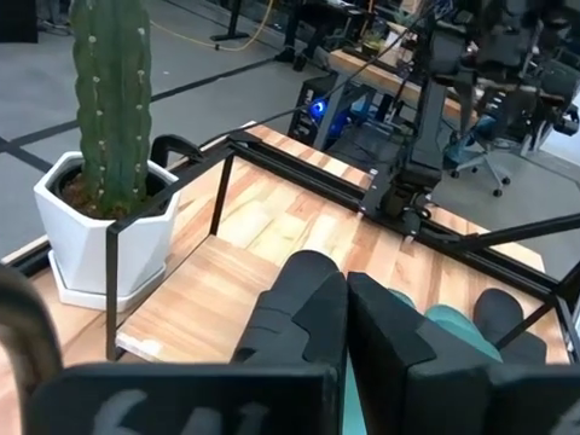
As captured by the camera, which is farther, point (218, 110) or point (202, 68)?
point (202, 68)

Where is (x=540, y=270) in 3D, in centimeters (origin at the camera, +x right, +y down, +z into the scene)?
(54.5, 11.4, 81.3)

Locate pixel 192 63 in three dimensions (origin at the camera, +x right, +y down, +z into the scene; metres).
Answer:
(-0.968, -1.545, 3.985)

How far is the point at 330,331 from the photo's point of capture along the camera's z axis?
6.8 centimetres

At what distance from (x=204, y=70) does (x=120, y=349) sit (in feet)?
12.84

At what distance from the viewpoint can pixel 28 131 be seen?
7.549 ft

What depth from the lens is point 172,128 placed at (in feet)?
9.26

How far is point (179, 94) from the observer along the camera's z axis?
3327 millimetres

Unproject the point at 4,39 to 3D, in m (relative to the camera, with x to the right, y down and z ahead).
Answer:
(-2.186, -1.367, 3.119)

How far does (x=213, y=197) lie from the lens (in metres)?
0.72

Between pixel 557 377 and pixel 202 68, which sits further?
pixel 202 68

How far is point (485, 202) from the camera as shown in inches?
128.35

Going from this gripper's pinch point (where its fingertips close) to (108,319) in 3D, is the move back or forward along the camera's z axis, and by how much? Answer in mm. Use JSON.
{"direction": "forward", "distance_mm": 281}

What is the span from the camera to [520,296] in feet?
2.40

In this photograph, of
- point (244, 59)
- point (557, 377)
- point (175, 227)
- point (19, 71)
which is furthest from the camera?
point (244, 59)

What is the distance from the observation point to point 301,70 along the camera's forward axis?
5.06 meters

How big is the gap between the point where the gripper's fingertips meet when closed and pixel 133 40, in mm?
328

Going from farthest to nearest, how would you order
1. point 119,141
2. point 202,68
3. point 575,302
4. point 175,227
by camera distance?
point 202,68 → point 575,302 → point 175,227 → point 119,141

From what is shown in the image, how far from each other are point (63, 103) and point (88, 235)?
272.6 cm

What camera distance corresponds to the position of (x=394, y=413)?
2.50 inches

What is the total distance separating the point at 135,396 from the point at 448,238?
823 millimetres

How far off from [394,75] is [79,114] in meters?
1.90

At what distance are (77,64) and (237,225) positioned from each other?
36.7 centimetres

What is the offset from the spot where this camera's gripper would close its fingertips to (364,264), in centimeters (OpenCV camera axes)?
(11.6, 6.2, 57.8)

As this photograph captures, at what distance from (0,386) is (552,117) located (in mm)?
2124

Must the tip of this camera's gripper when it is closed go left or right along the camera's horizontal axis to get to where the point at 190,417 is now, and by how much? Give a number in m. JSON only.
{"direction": "left", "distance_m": 0.026}
